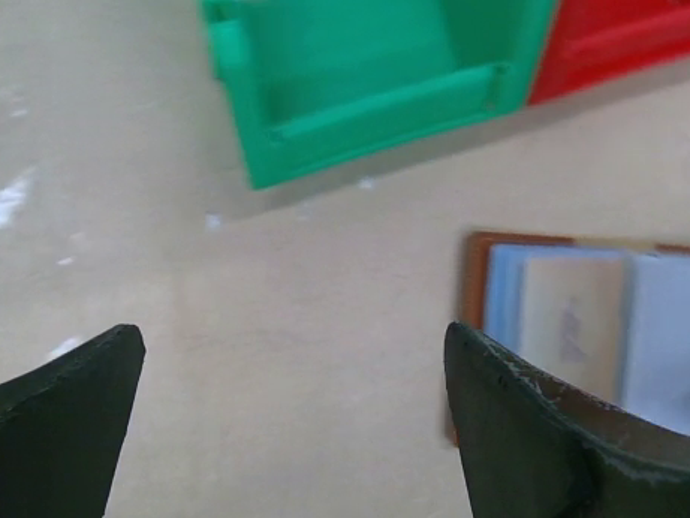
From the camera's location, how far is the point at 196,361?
25.9cm

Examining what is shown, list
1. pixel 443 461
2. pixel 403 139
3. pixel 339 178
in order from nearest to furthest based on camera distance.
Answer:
pixel 403 139, pixel 339 178, pixel 443 461

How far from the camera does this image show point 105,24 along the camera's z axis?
23.6cm

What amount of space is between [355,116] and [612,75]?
12.2cm

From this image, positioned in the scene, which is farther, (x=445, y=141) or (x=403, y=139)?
(x=445, y=141)

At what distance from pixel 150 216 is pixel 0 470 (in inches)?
7.02

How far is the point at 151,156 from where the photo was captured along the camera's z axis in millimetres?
245

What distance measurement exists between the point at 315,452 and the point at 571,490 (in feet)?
0.694

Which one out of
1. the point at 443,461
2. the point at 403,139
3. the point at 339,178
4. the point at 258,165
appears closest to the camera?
the point at 258,165

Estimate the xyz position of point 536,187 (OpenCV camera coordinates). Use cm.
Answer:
(9.3, -3.5, 28.5)

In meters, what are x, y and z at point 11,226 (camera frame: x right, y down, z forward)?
(-0.139, -0.013, 0.236)

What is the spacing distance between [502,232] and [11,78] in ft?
0.748

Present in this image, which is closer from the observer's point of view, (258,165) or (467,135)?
(258,165)

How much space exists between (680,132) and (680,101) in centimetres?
1.6

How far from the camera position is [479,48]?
0.801ft

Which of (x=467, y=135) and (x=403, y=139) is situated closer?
(x=403, y=139)

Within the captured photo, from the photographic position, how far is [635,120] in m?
0.293

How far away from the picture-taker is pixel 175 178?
24.8cm

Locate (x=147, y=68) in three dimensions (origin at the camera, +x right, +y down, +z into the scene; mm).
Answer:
(-84, -81, 241)

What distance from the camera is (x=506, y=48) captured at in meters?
0.227

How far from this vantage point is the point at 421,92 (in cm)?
22.2

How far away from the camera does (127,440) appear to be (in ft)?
0.841

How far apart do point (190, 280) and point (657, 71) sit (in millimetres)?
250
